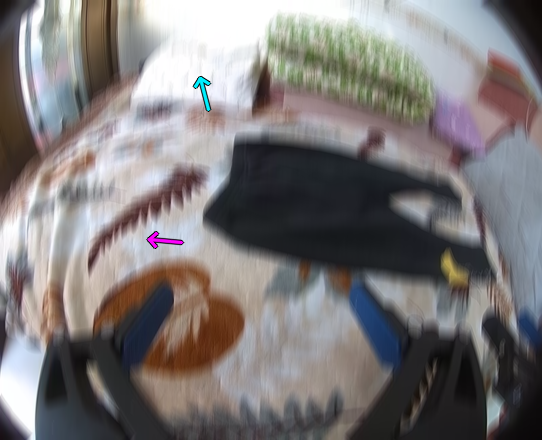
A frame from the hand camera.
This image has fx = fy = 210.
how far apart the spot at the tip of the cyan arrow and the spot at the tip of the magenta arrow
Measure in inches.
about 19 inches
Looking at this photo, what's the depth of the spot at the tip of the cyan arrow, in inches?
about 18 inches
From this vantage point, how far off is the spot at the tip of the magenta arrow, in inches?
about 8 inches
